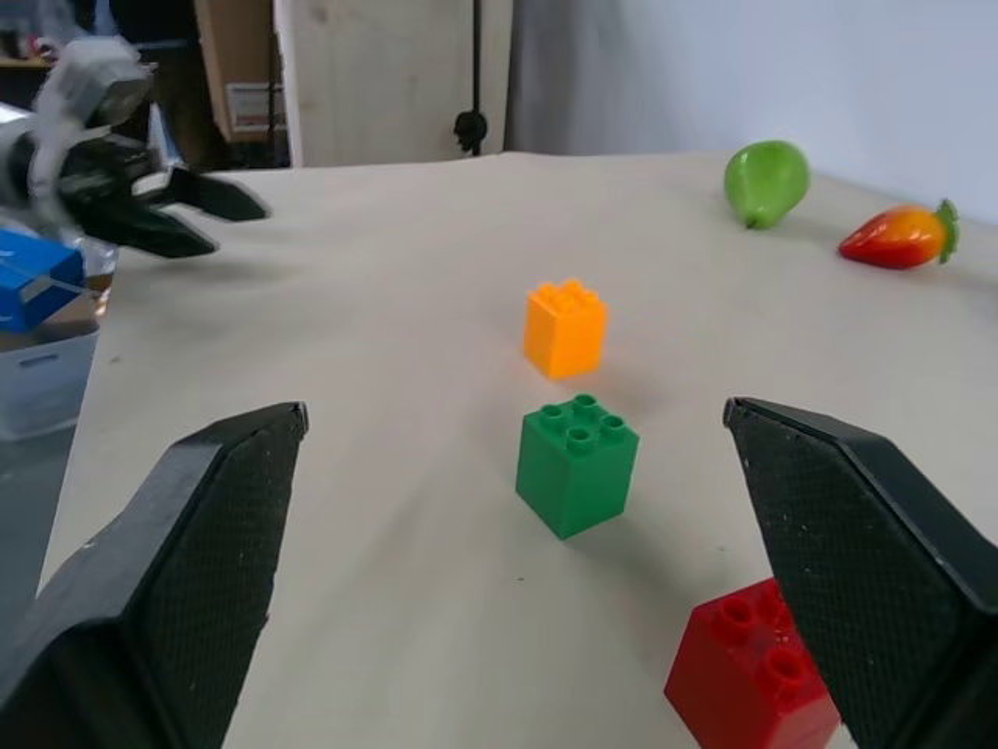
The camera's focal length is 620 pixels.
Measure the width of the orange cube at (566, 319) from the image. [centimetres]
Around 4.2 cm, I'd say.
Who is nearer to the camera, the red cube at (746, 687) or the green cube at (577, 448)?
the red cube
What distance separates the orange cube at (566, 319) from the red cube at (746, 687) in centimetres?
I get 19.7 cm.
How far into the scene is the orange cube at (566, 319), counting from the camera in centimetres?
The orange cube at (566, 319) sits about 31.3 cm away.
